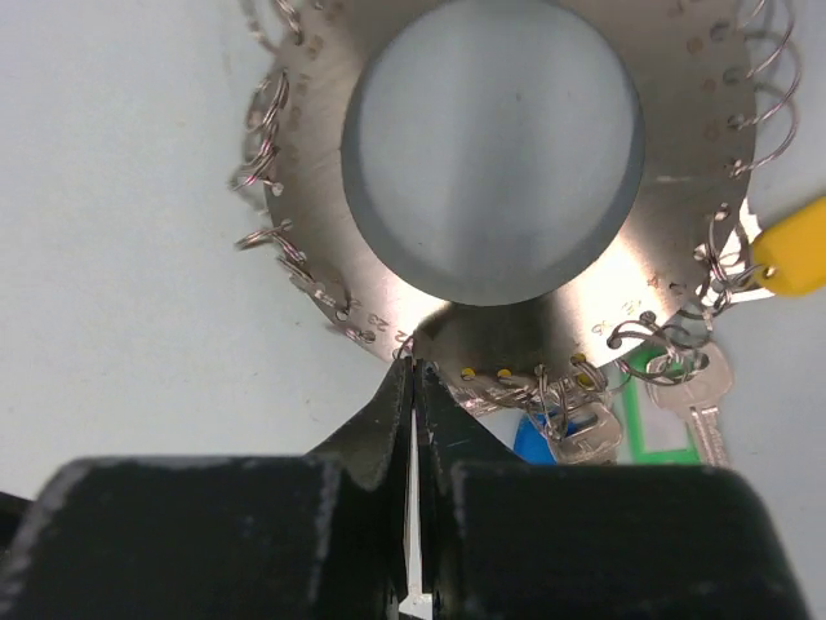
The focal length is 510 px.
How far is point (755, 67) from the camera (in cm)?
13.4
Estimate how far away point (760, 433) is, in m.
0.17
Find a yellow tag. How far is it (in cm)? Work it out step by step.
Position in the image: (790, 248)
Opposite edges: (789, 217), (789, 295)
Size in the image = 295 - 217 = 78 px
True size ≈ 2.2 cm
Depth = focal length · true size / size in the image = 510 · 2.2 / 78 = 14.4 cm
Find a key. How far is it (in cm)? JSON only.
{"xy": [692, 399], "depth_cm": 16.7}
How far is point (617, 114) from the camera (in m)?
0.15
